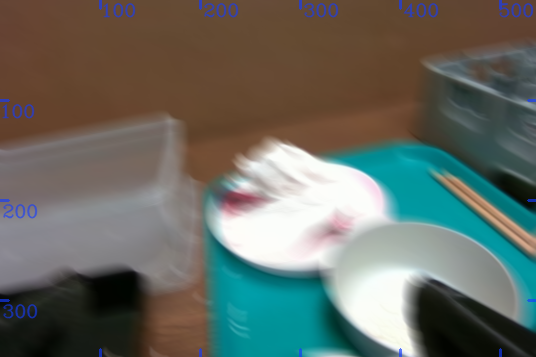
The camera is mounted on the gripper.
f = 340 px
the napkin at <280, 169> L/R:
right
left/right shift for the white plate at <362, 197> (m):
right: 0.12
